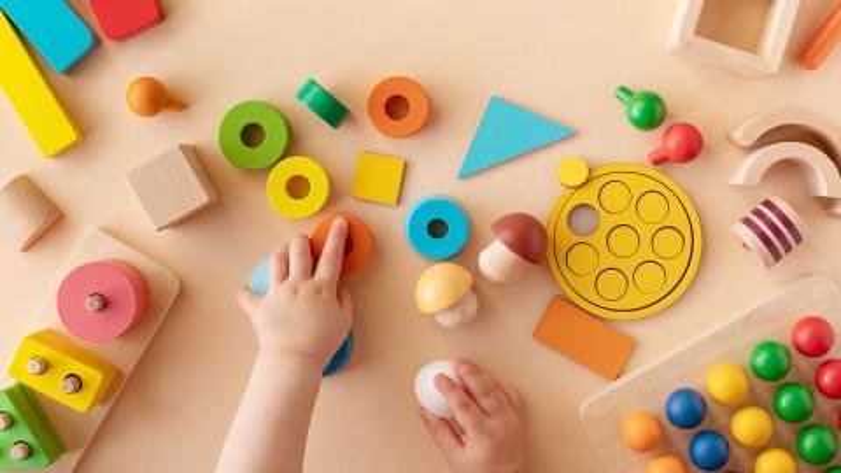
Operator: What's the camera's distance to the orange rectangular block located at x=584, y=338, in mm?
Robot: ~860 mm.
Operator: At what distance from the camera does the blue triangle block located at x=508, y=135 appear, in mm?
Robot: ~857 mm.
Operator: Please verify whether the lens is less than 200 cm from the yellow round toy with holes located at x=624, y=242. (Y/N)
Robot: Y.
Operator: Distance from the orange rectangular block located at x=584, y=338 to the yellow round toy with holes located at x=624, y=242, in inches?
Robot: ~2.9 in.
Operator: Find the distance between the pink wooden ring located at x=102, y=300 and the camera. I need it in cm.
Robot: ~84.7 cm.
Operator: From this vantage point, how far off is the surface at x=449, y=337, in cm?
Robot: ~86.8 cm.
